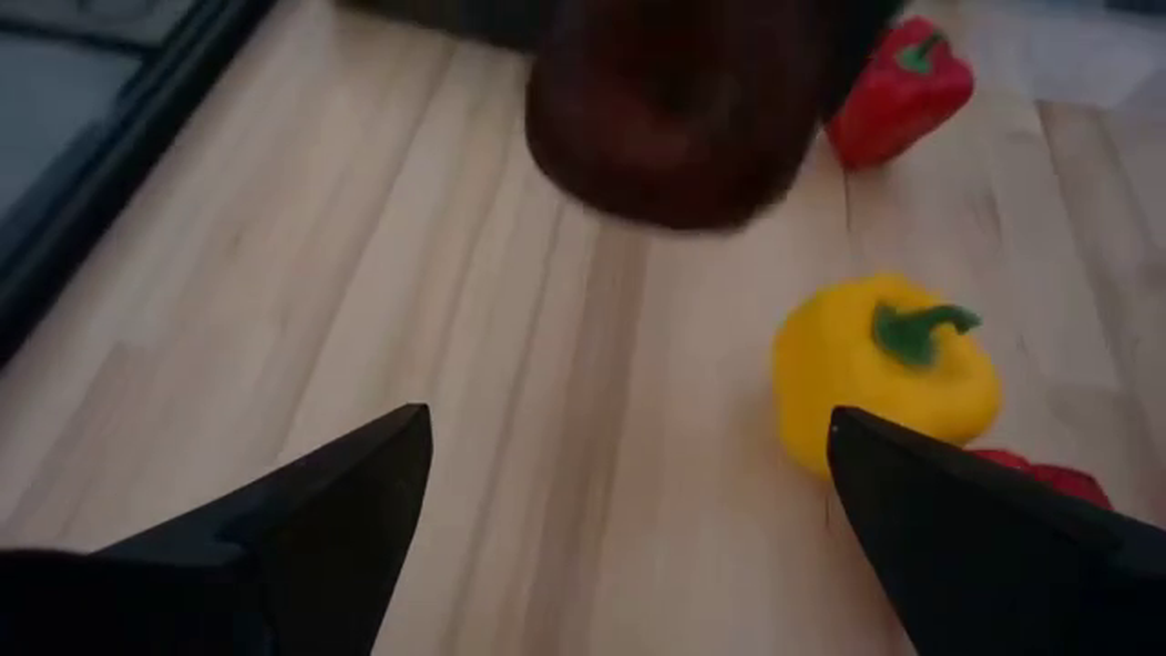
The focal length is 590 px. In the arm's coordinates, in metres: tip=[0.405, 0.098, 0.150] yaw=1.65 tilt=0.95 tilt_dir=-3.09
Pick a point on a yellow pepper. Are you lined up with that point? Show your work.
Yellow pepper: pixel (877, 348)
Going straight down, the gripper lands at: (598, 594)
Offset right in the picture ≈ 0.093 m
Offset up in the picture ≈ 0.066 m
Picture right, in the arm's axes = (cos(yaw), sin(yaw)) = (cos(1.65), sin(1.65)) = (-0.079, 0.997)
Picture up, in the arm's axes = (-sin(yaw), cos(yaw)) = (-0.997, -0.079)
Move = offset right · picture right + offset up · picture up = 0.093 · (-0.079, 0.997) + 0.066 · (-0.997, -0.079) = (-0.073, 0.088) m
Goal = tip + move = (0.405, 0.098) + (-0.073, 0.088) = (0.332, 0.186) m
Length of the move = √((-0.073)² + 0.088²) = 0.114 m
Lined up (within 0.02 m)? 0.114 ≥ 0.02, so no
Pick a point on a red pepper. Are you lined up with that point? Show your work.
Red pepper: pixel (917, 82)
Going straight down, the gripper lands at: (598, 594)
Offset right in the picture ≈ 0.159 m
Offset up in the picture ≈ 0.227 m
Picture right, in the arm's axes = (cos(yaw), sin(yaw)) = (cos(1.65), sin(1.65)) = (-0.079, 0.997)
Picture up, in the arm's axes = (-sin(yaw), cos(yaw)) = (-0.997, -0.079)
Move = offset right · picture right + offset up · picture up = 0.159 · (-0.079, 0.997) + 0.227 · (-0.997, -0.079) = (-0.239, 0.141) m
Goal = tip + move = (0.405, 0.098) + (-0.239, 0.141) = (0.166, 0.239) m
Length of the move = √((-0.239)² + 0.141²) = 0.277 m
Lined up (within 0.02 m)? 0.277 ≥ 0.02, so no
